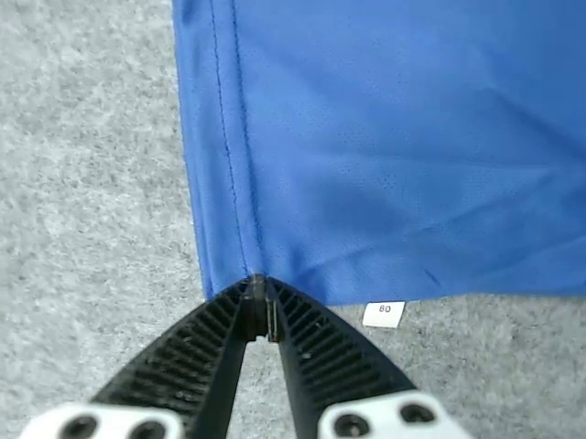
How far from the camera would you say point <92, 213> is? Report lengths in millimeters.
162 mm.

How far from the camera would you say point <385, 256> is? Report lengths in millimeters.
151 mm.

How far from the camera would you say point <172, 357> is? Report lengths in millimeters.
92 mm.

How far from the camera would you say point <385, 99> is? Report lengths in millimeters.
145 mm.

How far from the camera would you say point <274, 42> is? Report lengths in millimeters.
143 mm.

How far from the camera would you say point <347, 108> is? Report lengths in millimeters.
146 mm.

